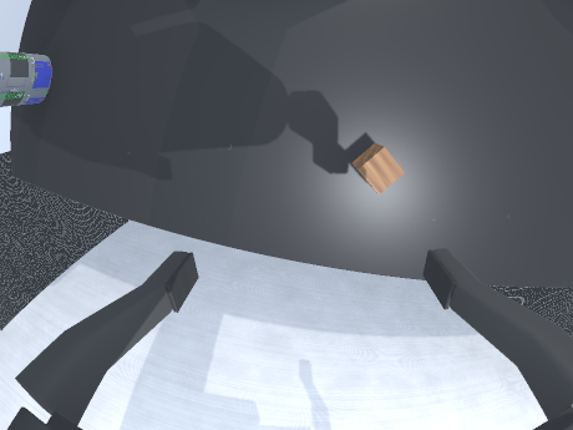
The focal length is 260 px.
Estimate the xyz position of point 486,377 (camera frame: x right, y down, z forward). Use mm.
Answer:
(356, 313, 320)

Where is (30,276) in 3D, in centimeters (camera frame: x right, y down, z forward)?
(-241.2, 61.7, 159.5)

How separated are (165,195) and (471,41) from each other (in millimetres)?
297

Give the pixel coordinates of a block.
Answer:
(378,167)

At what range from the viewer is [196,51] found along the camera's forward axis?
16.8cm

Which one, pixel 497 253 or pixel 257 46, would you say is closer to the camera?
pixel 257 46

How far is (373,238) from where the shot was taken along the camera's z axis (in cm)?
21.7

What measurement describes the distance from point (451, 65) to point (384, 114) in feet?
0.250

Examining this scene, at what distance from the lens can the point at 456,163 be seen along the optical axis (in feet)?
0.616

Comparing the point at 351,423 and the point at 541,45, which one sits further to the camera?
the point at 351,423

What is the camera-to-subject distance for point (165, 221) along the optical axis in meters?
0.221

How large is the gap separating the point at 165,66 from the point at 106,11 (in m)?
0.101

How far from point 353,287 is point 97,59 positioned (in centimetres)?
59.8

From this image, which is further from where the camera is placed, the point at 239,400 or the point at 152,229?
the point at 152,229

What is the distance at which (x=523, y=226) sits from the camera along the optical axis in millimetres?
205

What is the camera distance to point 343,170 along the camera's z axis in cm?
19.7

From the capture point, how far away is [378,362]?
0.369 meters

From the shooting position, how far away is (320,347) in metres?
0.390
